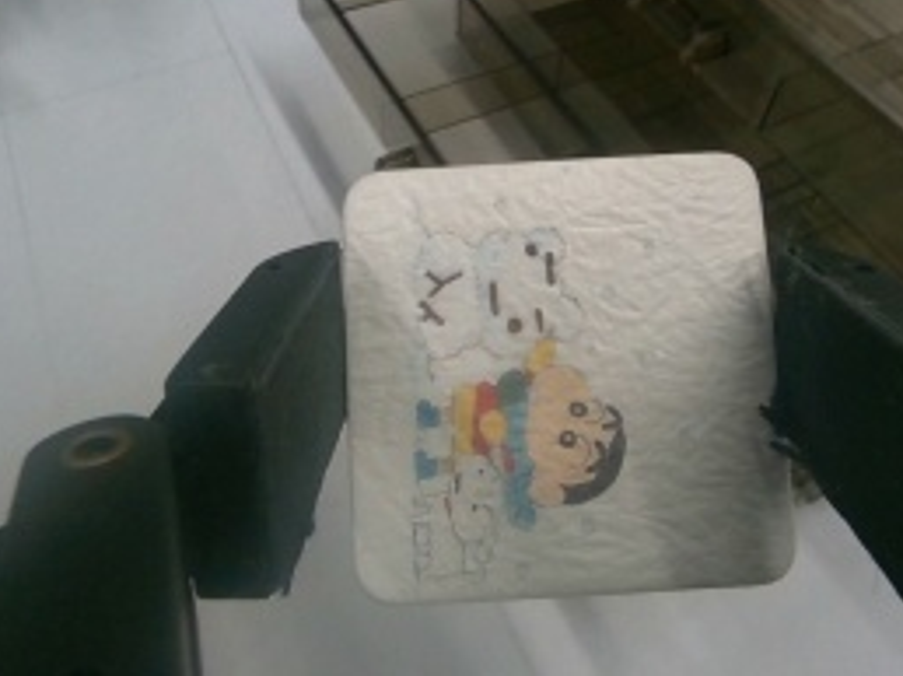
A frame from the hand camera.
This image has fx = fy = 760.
Q: What's the actual width across the card in mm? Format: JSON
A: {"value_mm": 48}
Q: Could you estimate how far the card is from the camera in mm? Format: JSON
A: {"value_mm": 87}
